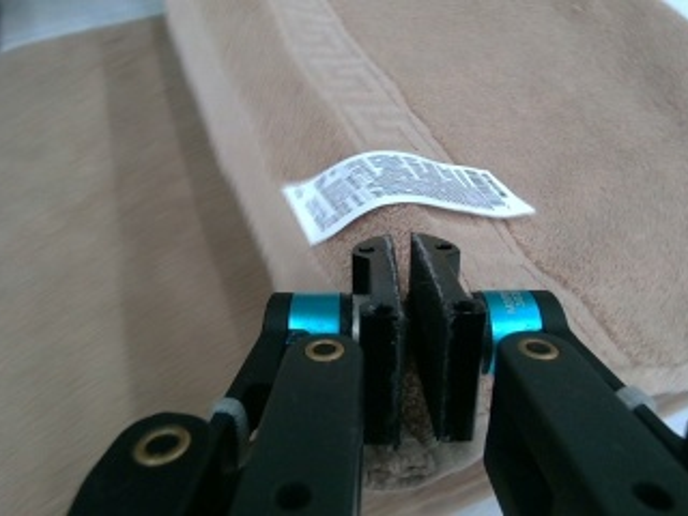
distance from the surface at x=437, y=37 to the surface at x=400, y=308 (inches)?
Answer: Straight line: 9.3 inches.
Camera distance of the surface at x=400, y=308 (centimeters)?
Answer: It's roughly 8.3 centimeters from the lens.
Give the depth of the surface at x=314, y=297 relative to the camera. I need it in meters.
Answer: Approximately 0.088 meters.
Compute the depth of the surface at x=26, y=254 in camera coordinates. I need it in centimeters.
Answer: The depth is 22.0 centimeters.
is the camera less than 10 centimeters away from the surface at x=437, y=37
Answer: no
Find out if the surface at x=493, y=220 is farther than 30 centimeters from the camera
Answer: no
